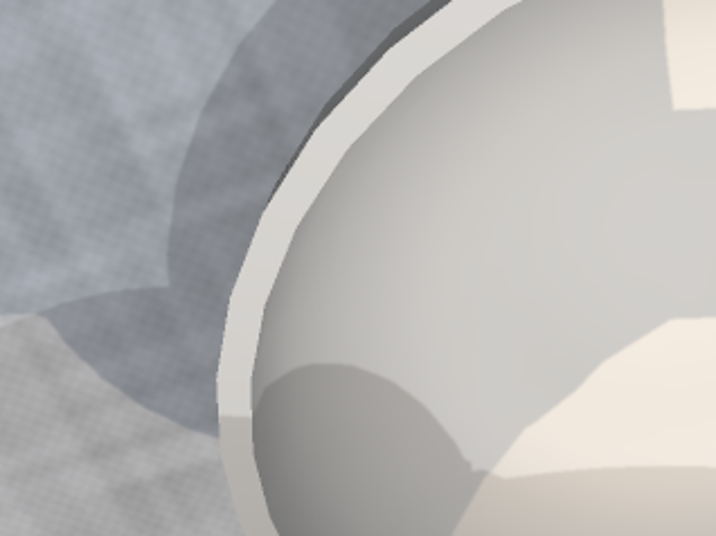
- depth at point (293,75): 12.9 centimeters
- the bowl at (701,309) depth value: 13.9 centimeters
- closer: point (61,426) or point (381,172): point (381,172)
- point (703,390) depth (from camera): 14.5 centimeters
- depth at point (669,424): 14.7 centimeters
